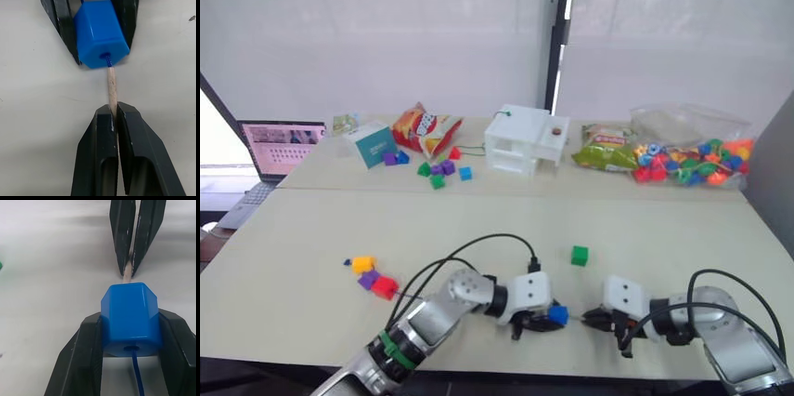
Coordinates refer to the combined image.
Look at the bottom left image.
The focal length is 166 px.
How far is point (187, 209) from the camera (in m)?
0.175
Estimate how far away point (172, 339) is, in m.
0.067
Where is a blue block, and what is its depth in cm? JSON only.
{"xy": [131, 319], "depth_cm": 7.6}
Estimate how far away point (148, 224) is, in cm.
10.7
